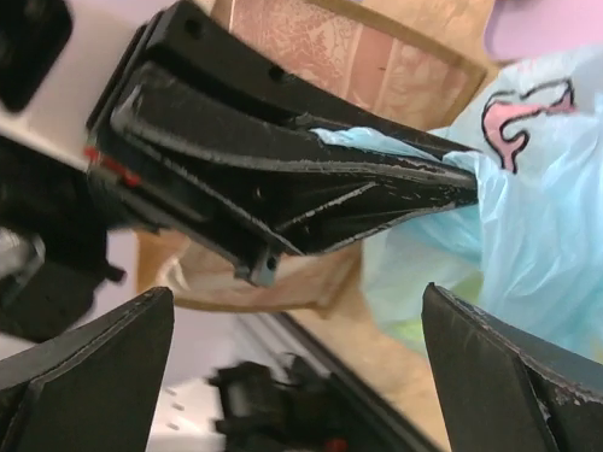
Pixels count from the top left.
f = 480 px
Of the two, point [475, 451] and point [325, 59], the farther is point [325, 59].
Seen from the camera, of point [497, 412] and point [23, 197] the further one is point [23, 197].
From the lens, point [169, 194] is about 16.6 cm away.
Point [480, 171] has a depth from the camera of 15.5 cm.
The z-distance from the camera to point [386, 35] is 42.0 cm.
